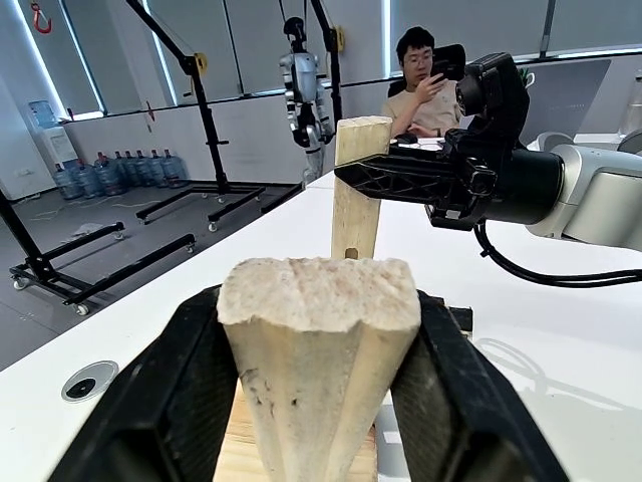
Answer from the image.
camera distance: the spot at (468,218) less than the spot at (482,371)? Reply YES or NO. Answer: NO.
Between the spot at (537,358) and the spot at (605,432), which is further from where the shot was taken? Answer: spot at (537,358)
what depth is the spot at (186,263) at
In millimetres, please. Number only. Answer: 529
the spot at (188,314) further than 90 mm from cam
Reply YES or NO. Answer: NO.
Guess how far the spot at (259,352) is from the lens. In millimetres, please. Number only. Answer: 68
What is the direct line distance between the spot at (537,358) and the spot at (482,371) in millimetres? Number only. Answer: 307
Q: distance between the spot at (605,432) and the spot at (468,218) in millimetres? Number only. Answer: 207
